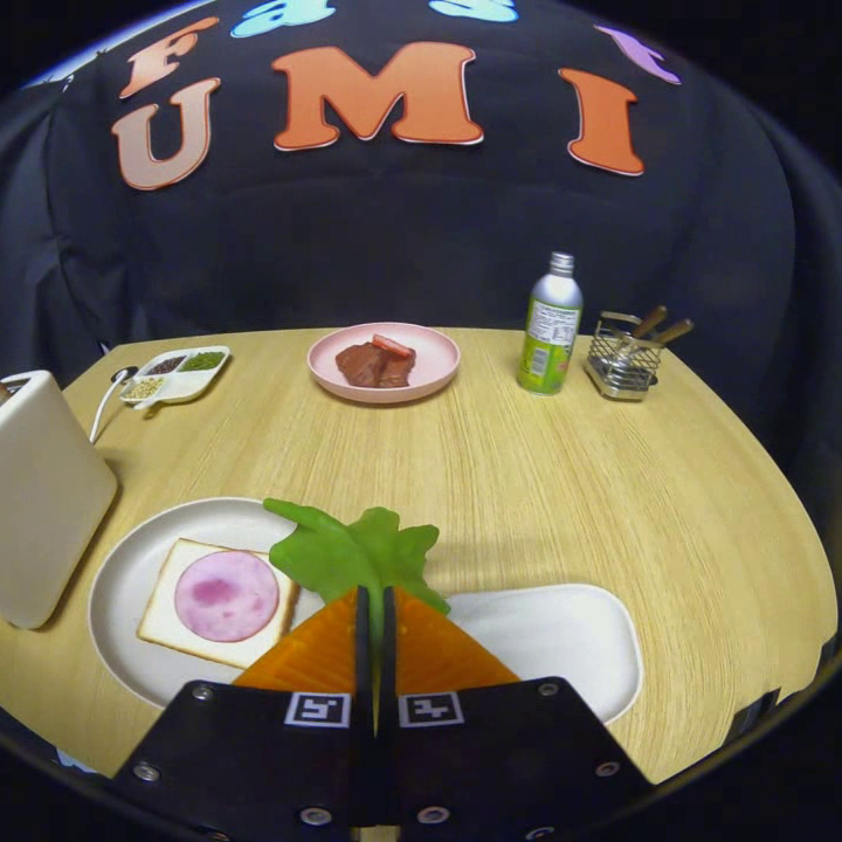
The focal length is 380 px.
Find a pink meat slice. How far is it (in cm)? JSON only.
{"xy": [229, 586], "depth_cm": 23.2}
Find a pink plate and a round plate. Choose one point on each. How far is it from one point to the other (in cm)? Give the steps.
Pink plate: at (437, 354), depth ~ 54.4 cm
Round plate: at (229, 522), depth ~ 29.7 cm
Offset in the image plane ~ 30.5 cm
Depth offset = 54.4 - 29.7 = 24.7 cm
Distance = sqrt(offset in the image plane**2 + depth offset**2) = sqrt(30.5**2 + 24.7**2) = 39.2 cm
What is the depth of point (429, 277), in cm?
67.8
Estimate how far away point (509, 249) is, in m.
0.605
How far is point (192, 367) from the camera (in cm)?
54.5
